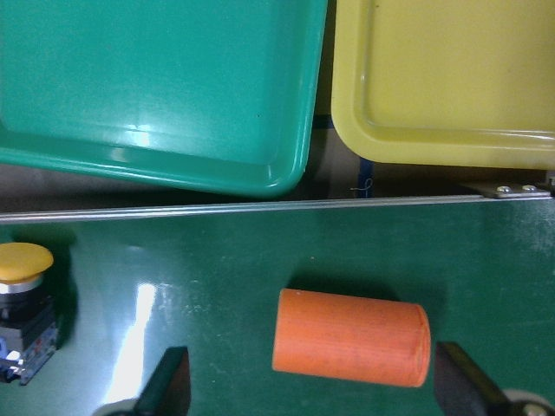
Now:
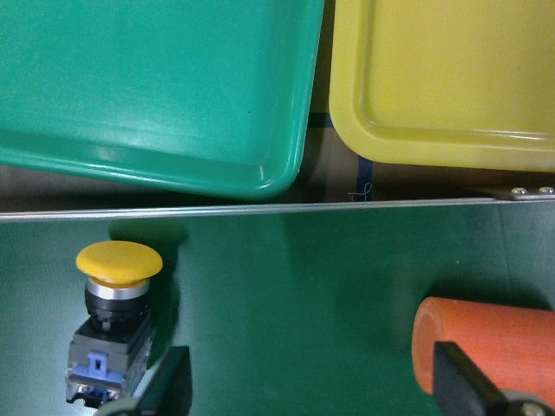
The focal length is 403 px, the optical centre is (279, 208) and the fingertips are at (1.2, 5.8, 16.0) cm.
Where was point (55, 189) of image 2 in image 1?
[83, 188]
